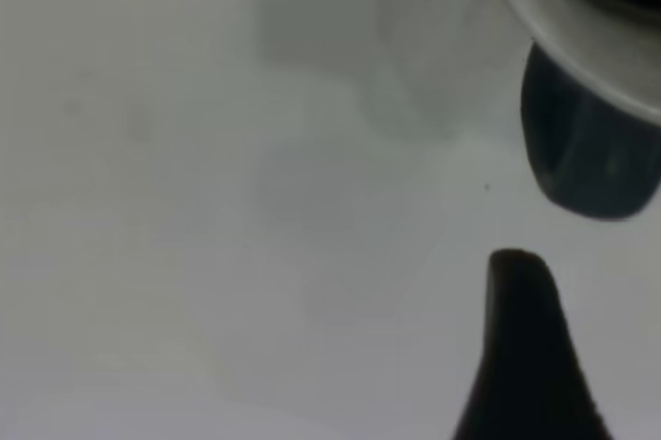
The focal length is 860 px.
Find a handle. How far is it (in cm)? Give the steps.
Pixel: (599, 162)
Edges: (523, 111), (654, 191)
Size in the image = √((654 − 523)² + (191 − 111)²) = 153 px
Real size ≈ 4.4 cm
Depth = focal length × real size / size in the image = 860 × 4.4 / 153 = 24.7 cm
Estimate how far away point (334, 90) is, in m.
0.240
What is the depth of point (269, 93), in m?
0.243
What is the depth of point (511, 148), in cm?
24.2
